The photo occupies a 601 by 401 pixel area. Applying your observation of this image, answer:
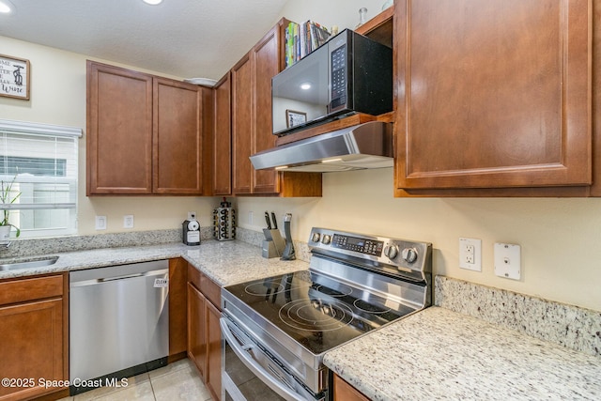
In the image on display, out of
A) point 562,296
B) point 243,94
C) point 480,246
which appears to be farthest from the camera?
point 243,94

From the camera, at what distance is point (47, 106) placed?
7.55ft

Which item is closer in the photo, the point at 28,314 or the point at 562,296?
the point at 562,296

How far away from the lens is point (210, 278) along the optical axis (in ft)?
5.51

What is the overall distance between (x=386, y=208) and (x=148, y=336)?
1989 mm

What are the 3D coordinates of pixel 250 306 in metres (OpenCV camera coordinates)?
(-0.21, 0.45, 1.21)

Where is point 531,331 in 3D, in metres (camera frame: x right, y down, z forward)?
(0.74, 0.42, 0.91)

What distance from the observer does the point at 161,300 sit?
7.11 feet

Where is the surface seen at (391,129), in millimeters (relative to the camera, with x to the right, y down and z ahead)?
(322, -253, 1006)

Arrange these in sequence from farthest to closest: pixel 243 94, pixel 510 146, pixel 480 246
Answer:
pixel 243 94
pixel 480 246
pixel 510 146

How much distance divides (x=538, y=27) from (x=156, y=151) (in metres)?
2.50

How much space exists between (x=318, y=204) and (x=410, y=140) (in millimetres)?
997

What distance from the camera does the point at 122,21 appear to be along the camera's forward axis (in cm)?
205

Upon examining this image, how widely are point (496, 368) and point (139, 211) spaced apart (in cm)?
282

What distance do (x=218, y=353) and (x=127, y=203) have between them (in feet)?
5.70

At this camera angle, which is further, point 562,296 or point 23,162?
point 23,162

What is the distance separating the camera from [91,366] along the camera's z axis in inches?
76.4

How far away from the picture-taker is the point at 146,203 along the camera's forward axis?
2.71m

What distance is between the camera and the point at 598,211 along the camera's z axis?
804 mm

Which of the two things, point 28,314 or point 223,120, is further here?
point 223,120

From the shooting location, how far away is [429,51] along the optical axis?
2.88 ft

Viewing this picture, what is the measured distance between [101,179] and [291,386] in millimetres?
2133

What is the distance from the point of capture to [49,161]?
2352mm
